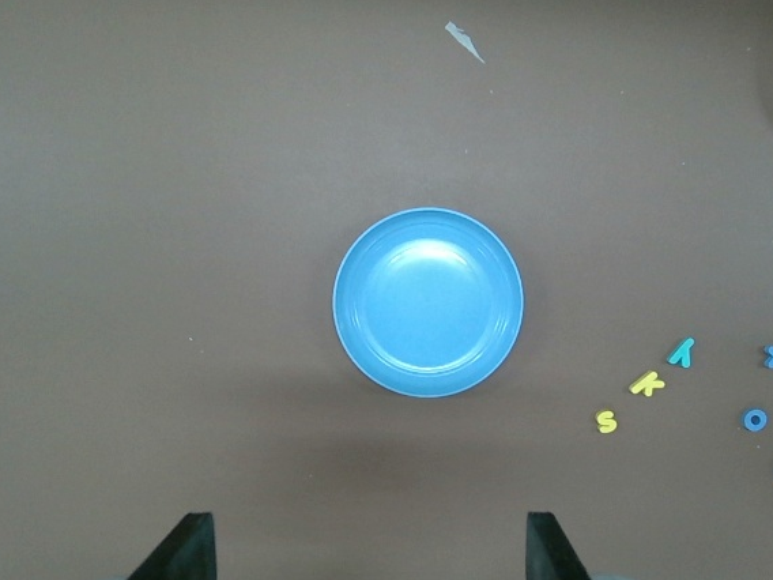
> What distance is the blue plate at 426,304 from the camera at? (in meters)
0.565
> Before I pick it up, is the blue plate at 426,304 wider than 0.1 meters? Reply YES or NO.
YES
